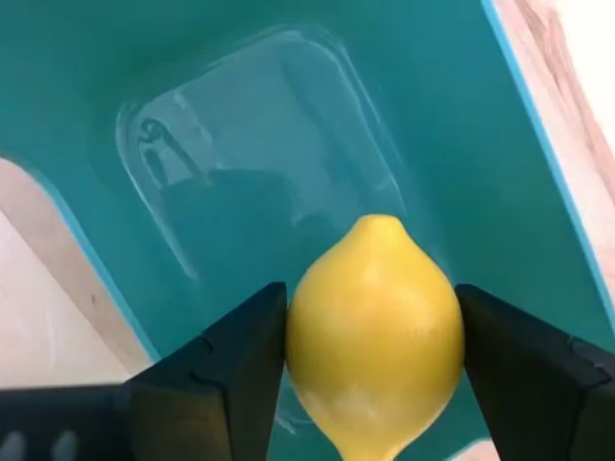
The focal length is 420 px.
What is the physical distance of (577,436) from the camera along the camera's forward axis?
59 millimetres

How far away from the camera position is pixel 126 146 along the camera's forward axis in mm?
135

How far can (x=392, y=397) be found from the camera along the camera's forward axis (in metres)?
0.084

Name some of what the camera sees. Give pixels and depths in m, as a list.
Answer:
- yellow lemon [374,339]: 0.085 m

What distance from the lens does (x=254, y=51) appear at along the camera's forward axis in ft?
0.457

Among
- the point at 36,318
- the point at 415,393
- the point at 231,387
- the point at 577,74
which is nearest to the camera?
the point at 231,387

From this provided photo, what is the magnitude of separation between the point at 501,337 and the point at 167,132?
11.4cm

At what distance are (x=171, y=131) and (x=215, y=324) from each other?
0.079 meters

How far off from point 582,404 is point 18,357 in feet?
0.498

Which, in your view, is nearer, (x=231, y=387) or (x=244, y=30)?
(x=231, y=387)

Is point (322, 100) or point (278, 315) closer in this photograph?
point (278, 315)

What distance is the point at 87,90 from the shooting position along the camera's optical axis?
0.121 m

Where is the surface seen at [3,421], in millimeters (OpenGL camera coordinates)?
(-25, -16, -36)

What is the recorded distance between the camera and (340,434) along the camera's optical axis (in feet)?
0.293

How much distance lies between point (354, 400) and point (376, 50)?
0.356 feet

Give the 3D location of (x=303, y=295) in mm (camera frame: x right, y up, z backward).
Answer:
(-1, -15, -96)

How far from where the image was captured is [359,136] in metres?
0.146

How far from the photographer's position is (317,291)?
93 millimetres
